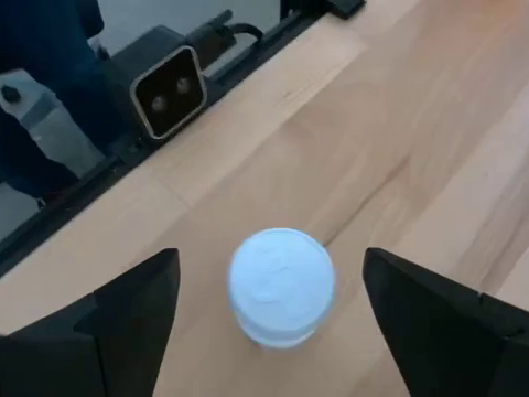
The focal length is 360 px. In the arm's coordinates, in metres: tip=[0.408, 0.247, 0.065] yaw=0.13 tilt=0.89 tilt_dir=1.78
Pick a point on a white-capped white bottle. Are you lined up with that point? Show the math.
White-capped white bottle: pixel (281, 280)
Where the gripper would land, going straight down: (270, 262)
Offset right in the picture ≈ 0.003 m
Offset up in the picture ≈ -0.005 m
Picture right, in the arm's axes = (cos(yaw), sin(yaw)) = (cos(0.13), sin(0.13)) = (0.992, 0.130)
Picture up, in the arm's axes = (-sin(yaw), cos(yaw)) = (-0.130, 0.992)
Move = offset right × picture right + offset up × picture up = 0.003 × (0.992, 0.130) + (-0.005) × (-0.130, 0.992) = (0.004, -0.005) m
Target = tip + move = (0.408, 0.247) + (0.004, -0.005) = (0.412, 0.242) m
Length of the move = √(0.004² + (-0.005)²) = 0.006 m
Lined up (within 0.02 m)? 0.006 < 0.02, so yes
